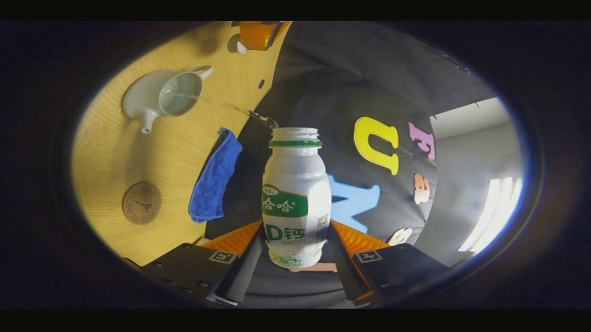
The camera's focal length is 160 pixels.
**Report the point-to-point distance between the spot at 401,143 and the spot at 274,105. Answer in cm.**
63.3 cm

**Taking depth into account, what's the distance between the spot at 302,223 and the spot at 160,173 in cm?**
20.6 cm

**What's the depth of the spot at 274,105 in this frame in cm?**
62.4 cm

